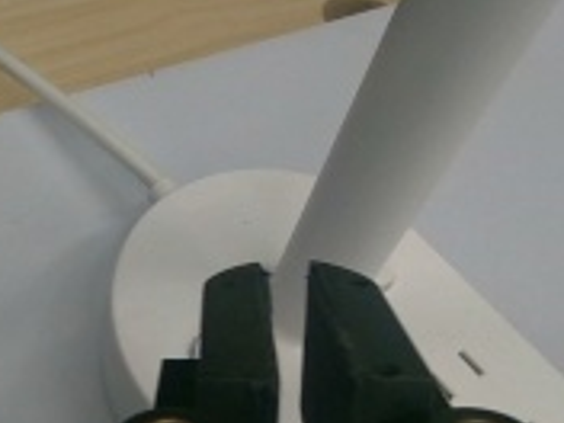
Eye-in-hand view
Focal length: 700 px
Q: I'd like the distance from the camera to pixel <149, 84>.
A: approximately 27.1 cm
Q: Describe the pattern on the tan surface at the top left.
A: It has a light wood-grain pattern.
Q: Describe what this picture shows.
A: Dark gripper fingers are positioned around the lower part of a thick white post that rises from a round white base with a white cable, on a pale surface with wood visible behind it.
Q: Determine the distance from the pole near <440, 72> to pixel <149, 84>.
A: approximately 17.4 cm
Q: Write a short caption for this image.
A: Gripper at a white post on a round base
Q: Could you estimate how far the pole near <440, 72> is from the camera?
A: approximately 11.6 cm
